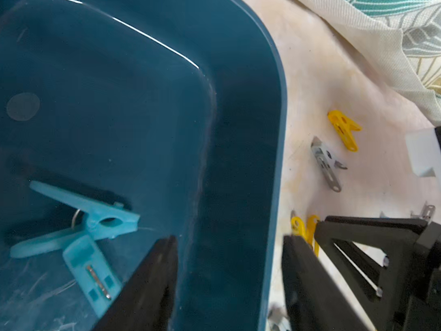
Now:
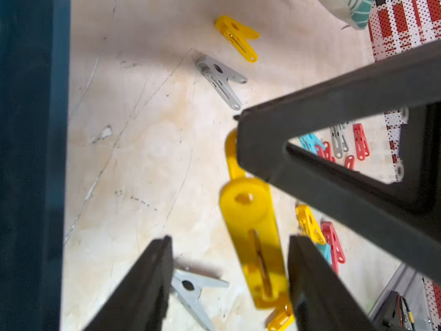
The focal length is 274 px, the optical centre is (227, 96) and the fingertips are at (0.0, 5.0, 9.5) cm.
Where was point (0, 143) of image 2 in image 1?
[208, 193]
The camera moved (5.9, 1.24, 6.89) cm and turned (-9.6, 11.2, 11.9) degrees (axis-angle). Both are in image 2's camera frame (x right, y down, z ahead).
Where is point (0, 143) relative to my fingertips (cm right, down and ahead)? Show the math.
In image 1: (208, 193)
Lens distortion: small
With the camera's turn undone = (208, 193) rotated by (9.6, -11.2, -11.9) degrees = (171, 153)
Shift in x = 171 − 0 = 171 px
Pixels from centre = 171 − 227 = -56 px
Depth = (focal length × move right − pixels from centre × move ahead) / shift = (274 × 5.9 − (-56) × 6.89) / 171 = (1616.6 − (-385.84)) / 171 = 2002.44 / 171 = 11.7 cm
Right of the camera ≈ -9.8 cm
Down from the camera ≈ 1.9 cm
Offset = (right, down, depth) − fingertips = (-9.8, 1.9, 11.7) − (0.0, 5.0, 9.5) = (-9.8, -3.1, 2.2) cm
Between the fingers? no
